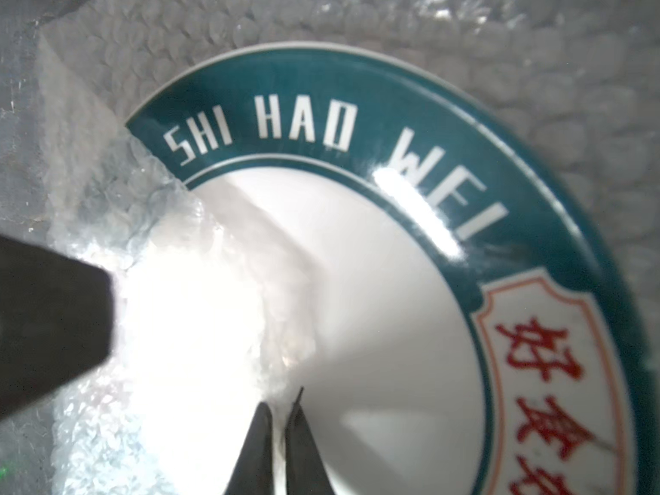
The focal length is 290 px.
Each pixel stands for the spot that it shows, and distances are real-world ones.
<question>I'd like to know the distance between the spot at (x=339, y=388) and the spot at (x=478, y=349).</question>
<answer>Approx. 4.0 cm.</answer>
<question>distance the spot at (x=448, y=315) and the spot at (x=212, y=210)</question>
<answer>Approx. 7.6 cm.</answer>
<question>please estimate depth for the spot at (x=412, y=377)</question>
<answer>Approx. 8.4 cm.</answer>
<question>Camera distance of the spot at (x=339, y=388)?</question>
<answer>Approx. 9.1 cm.</answer>
